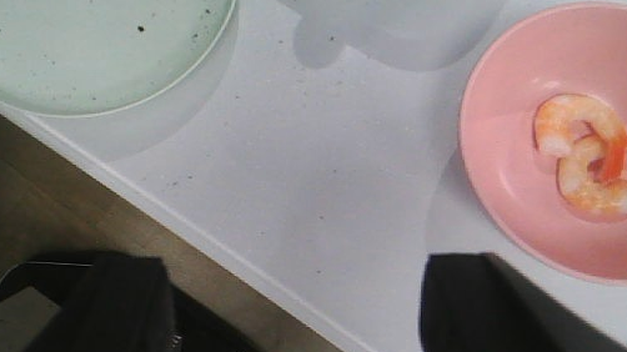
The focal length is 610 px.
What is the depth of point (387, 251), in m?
0.333
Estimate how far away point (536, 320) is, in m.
0.084
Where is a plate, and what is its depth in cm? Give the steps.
Pixel: (615, 53)
Edge pixels: (572, 4), (572, 273)
Apparent size = 273 - 4 = 269 px
Physical size: about 13.1 cm
Depth = focal length * physical size / apparent size = 610 * 13.1 / 269 = 29.7 cm
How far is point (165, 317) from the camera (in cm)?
10.3
